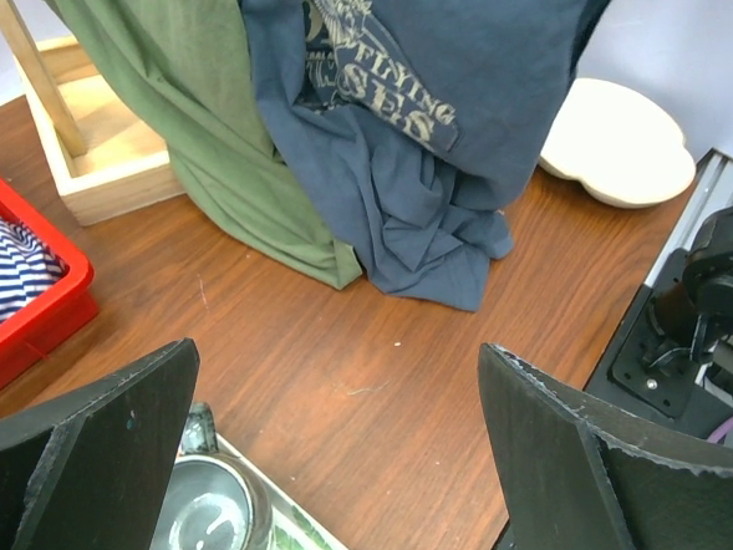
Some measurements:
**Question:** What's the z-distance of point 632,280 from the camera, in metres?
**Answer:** 0.533 metres or so.

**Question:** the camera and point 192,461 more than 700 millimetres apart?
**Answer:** Nope.

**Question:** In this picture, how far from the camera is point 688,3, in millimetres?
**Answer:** Its depth is about 565 millimetres.

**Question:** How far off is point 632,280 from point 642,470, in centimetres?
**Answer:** My estimate is 53.4 centimetres.

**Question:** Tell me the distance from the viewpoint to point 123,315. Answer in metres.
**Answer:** 0.450 metres, roughly.

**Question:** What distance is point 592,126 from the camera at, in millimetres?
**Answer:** Point 592,126 sits about 620 millimetres away.

